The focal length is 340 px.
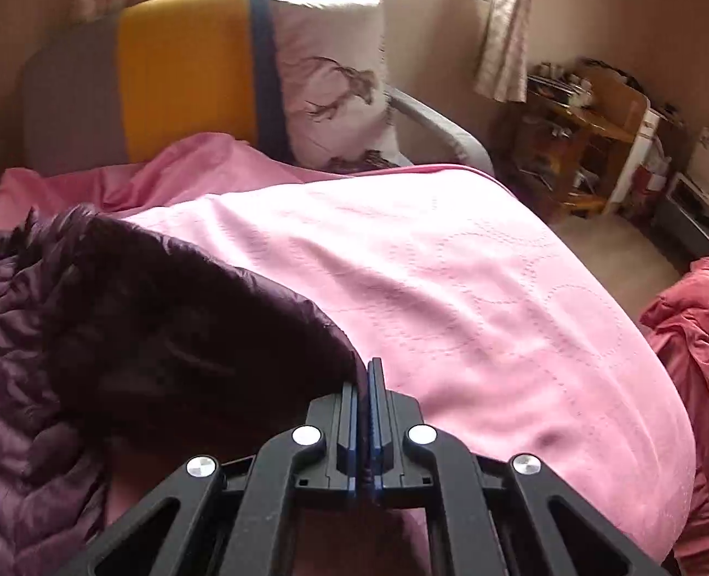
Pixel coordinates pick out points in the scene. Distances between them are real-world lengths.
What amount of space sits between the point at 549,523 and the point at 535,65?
1922mm

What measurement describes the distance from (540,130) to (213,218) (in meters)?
1.598

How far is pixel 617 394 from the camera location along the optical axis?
0.653ft

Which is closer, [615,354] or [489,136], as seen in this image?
[615,354]

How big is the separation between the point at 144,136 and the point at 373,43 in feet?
2.224

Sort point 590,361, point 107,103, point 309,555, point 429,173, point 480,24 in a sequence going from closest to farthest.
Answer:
1. point 309,555
2. point 590,361
3. point 429,173
4. point 107,103
5. point 480,24

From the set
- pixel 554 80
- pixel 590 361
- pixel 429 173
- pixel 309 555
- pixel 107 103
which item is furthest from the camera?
pixel 554 80

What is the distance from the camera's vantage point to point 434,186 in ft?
1.287

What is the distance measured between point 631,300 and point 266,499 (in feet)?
5.196

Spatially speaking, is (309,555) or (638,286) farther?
(638,286)

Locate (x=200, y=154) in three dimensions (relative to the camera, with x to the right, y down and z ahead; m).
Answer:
(-0.374, -0.325, 0.718)

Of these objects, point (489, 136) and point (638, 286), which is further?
point (489, 136)

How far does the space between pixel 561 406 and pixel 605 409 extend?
0.043 m

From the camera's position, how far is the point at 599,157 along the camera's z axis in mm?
1358

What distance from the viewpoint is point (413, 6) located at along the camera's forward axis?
3.162 ft

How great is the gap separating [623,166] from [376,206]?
1757 mm

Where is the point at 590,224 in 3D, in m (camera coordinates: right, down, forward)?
(1.237, -0.335, 1.447)

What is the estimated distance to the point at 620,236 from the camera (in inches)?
56.23

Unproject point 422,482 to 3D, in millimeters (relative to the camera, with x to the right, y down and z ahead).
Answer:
(15, 43, 65)

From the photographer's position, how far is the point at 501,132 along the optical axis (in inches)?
58.60

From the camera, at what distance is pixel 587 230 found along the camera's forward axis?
1.404m

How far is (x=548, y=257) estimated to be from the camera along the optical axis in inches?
12.45

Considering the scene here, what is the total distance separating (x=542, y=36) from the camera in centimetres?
115.9
